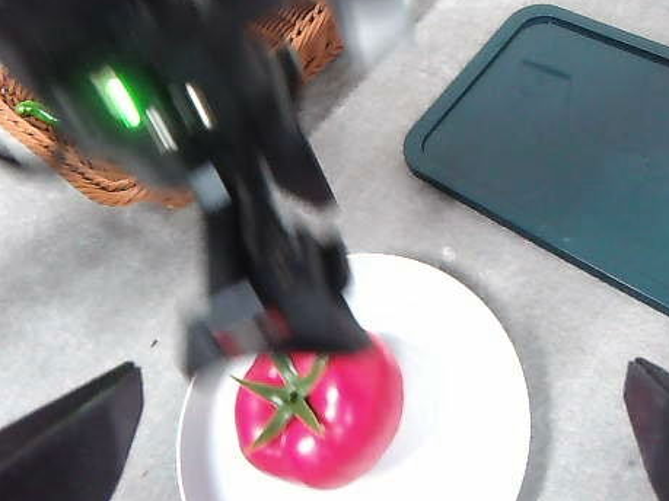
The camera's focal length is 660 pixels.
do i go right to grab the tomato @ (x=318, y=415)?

nope

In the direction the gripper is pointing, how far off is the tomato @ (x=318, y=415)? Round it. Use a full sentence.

Only counting the approach direction, the tomato @ (x=318, y=415) is forward of the fingertip plane by 6 in.

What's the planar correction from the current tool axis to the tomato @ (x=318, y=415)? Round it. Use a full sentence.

To center the tomato @ (x=318, y=415) on the tool axis, the gripper moves 1 in left and 5 in down.

